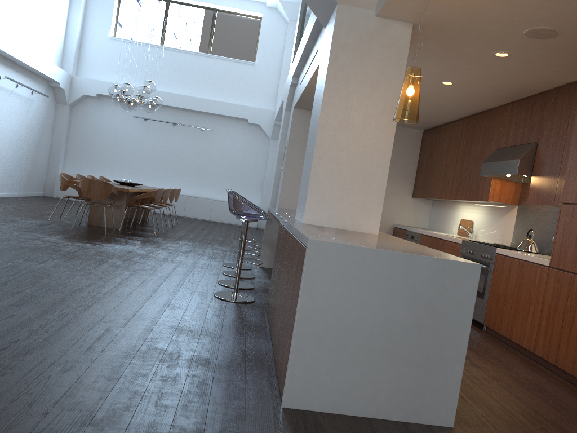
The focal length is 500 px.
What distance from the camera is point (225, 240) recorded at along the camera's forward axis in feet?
31.8

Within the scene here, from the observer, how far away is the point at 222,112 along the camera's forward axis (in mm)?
13966

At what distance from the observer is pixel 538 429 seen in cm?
274

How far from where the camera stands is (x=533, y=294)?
14.1 ft

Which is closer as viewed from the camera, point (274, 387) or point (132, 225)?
point (274, 387)

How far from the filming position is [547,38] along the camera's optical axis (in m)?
3.69

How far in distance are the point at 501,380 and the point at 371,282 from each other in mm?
1697

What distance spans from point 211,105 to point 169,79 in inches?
56.6

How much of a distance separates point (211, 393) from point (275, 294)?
138 centimetres

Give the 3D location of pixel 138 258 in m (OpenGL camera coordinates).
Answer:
(-1.84, -0.52, -6.16)

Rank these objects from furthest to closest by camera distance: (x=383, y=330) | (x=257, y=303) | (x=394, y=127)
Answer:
(x=257, y=303), (x=394, y=127), (x=383, y=330)

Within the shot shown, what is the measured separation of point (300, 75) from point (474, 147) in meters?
2.91

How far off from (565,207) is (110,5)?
529 inches

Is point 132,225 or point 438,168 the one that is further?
point 132,225

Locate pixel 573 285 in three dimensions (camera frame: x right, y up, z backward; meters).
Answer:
(2.18, -0.53, -3.82)

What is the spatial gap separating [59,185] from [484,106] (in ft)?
37.3

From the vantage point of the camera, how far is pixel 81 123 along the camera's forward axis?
1395cm

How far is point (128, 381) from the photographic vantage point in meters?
2.53

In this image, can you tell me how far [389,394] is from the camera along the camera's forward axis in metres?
2.55

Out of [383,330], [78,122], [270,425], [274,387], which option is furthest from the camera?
[78,122]

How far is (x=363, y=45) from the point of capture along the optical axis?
12.5ft

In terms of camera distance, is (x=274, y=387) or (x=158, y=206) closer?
(x=274, y=387)

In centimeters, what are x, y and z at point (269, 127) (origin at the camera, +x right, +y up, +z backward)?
(-55, 252, -1409)
